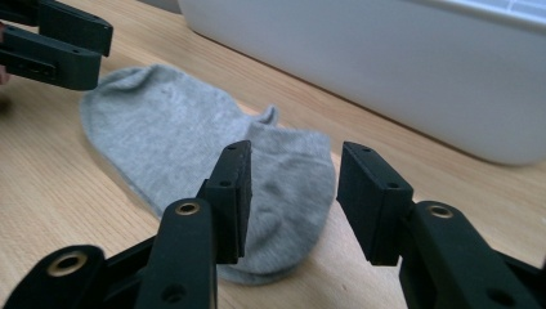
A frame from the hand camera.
Distance (the sock at (187, 129), the surface at (168, 40)): 123 mm
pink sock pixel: no pink sock in view
